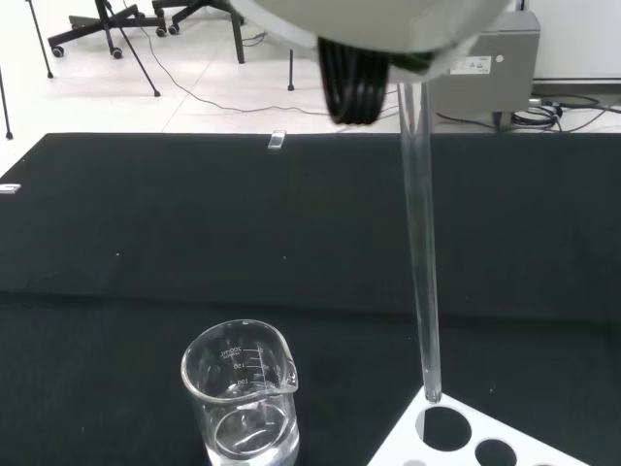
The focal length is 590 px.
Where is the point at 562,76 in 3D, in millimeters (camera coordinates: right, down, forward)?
(991, -629, 2382)

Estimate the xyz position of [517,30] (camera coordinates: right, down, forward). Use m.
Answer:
(0.683, -0.682, 2.001)

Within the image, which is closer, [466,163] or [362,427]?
[362,427]

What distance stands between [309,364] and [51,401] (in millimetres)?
206

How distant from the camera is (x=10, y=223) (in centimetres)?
68.7

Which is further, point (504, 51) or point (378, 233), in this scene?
point (504, 51)

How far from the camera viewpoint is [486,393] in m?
0.456

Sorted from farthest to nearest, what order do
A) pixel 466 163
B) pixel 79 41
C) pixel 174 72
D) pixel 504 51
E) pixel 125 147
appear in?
pixel 79 41 → pixel 174 72 → pixel 504 51 → pixel 125 147 → pixel 466 163

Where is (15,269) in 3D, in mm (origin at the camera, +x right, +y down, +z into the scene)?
(-308, 37, 618)

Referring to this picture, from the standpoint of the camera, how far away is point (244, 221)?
2.167 feet

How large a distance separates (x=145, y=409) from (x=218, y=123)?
2.100m

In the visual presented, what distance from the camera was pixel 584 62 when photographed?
234.2 centimetres

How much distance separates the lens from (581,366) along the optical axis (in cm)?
47.1

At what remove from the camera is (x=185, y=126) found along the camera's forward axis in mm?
2456

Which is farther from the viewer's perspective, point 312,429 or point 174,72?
point 174,72

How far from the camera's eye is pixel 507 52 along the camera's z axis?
204.4 cm

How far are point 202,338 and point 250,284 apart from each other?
0.185 m

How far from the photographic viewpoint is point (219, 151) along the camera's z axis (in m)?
0.794

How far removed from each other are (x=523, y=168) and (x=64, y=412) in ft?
1.810

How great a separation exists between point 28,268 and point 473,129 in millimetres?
1968

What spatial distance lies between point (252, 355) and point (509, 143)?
0.497 metres

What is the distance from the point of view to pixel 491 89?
213.8 cm

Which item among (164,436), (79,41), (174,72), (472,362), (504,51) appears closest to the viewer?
(164,436)
